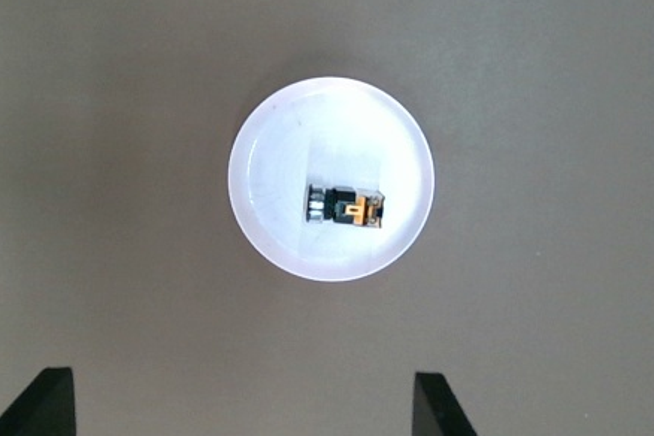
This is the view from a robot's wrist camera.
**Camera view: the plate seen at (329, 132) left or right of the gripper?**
right

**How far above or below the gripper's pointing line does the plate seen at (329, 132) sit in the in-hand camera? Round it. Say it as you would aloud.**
up six centimetres

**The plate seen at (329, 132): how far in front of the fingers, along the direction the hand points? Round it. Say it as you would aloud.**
thirty-seven centimetres

